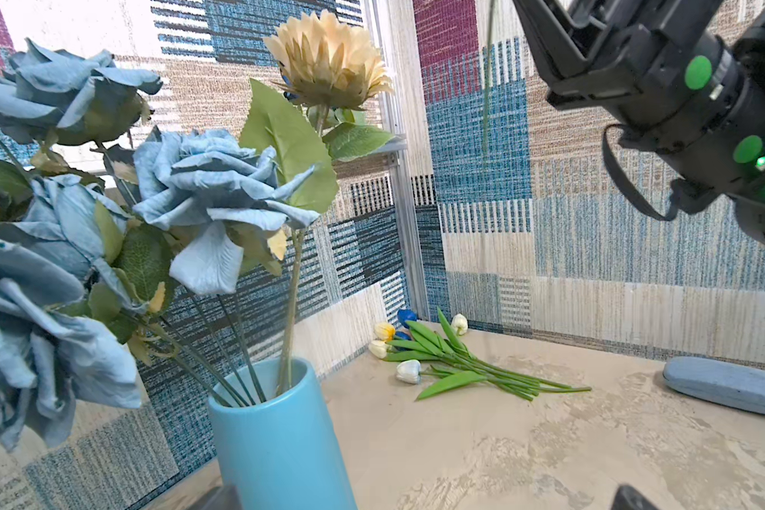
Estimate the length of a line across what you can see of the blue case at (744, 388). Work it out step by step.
Physical span ≈ 5.3 cm
Opposite edges: (740, 408), (749, 367)
Span in the image = √((749 − 740)² + (408 − 367)²) = 42 px
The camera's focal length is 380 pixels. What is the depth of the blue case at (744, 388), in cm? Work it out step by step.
Depth = focal length × physical span / span in the image = 380 × 5.3 / 42 = 48.0 cm
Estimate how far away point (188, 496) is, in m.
0.491
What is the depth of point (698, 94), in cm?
20.7
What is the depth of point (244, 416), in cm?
24.5
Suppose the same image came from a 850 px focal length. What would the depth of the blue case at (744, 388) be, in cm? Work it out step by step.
Depth = focal length × physical span / span in the image = 850 × 5.3 / 42 = 107.3 cm
